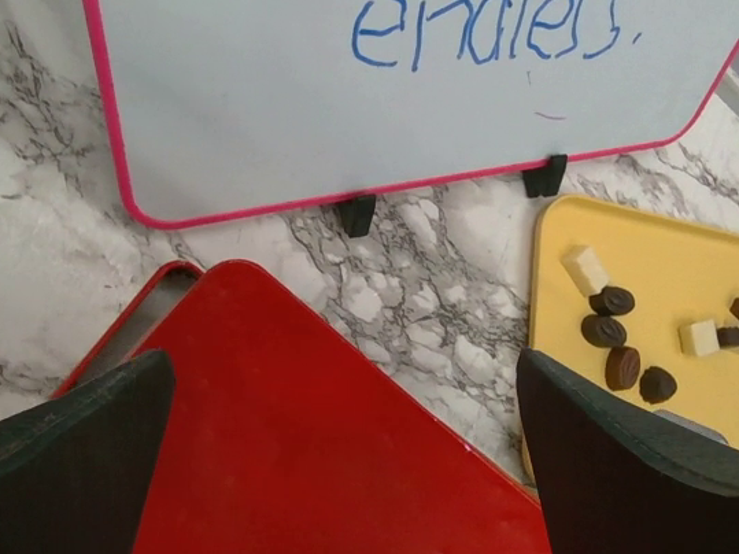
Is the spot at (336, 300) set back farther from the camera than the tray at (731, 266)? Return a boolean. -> False
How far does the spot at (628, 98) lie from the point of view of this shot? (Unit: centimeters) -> Roughly 40.5 centimeters
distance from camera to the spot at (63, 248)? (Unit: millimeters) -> Roughly 319 millimeters
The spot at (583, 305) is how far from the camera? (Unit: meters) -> Roughly 0.453 meters
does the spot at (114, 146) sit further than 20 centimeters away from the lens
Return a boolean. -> True
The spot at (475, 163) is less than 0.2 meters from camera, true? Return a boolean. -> False
